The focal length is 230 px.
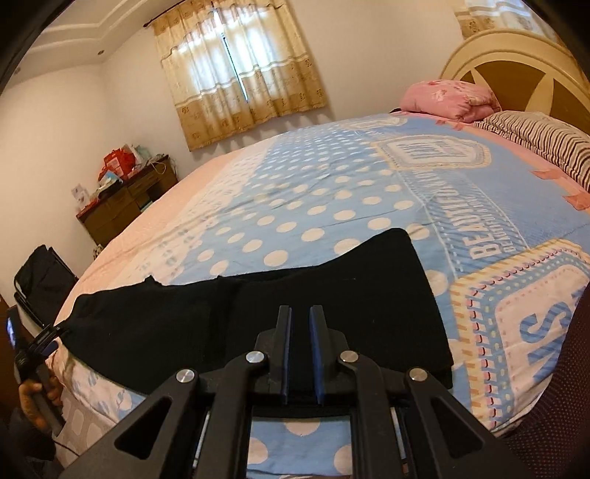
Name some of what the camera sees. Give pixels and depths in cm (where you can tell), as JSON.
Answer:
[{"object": "bed cover", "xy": [332, 191], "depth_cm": 40.1}, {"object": "headboard", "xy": [516, 62]}, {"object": "pants", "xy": [257, 317], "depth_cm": 20.8}]

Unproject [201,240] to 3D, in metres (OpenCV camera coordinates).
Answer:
(-0.180, -0.024, 0.404)

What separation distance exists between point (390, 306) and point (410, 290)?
0.90 inches

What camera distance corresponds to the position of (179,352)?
0.197 m

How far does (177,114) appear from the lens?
195.7 centimetres

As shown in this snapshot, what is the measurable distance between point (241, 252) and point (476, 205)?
0.362 m

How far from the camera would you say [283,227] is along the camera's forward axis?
35.0 cm

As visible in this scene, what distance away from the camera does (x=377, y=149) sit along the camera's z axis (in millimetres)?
554

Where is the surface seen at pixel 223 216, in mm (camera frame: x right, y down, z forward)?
(-155, -78, 462)

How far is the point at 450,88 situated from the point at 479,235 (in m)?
1.103

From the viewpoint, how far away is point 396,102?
69.79 inches

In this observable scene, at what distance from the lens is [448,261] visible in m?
0.204

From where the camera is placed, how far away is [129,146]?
1.906 meters

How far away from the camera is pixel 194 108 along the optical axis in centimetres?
189.6

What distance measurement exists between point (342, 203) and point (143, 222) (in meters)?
0.721

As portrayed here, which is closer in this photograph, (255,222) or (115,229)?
(255,222)

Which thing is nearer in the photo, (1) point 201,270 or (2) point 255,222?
(1) point 201,270

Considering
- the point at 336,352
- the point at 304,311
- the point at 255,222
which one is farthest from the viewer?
the point at 255,222
